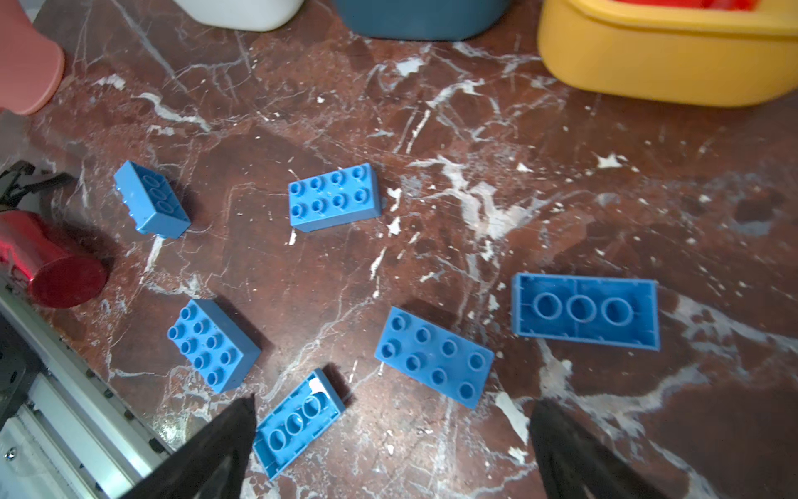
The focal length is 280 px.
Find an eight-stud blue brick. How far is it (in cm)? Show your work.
Location: (336, 198)
Endpoints: (289, 208), (378, 188)
Size in pixels = √((378 - 289)² + (208 - 188)²) = 91 px
Real size ≈ 6.5 cm
Depth = focal length × real size / size in pixels = 280 × 6.5 / 91 = 20.0 cm
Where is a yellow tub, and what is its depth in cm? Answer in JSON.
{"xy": [688, 56], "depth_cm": 13.5}
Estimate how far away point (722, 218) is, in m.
0.16
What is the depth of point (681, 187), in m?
0.17
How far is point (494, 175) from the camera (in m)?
0.19
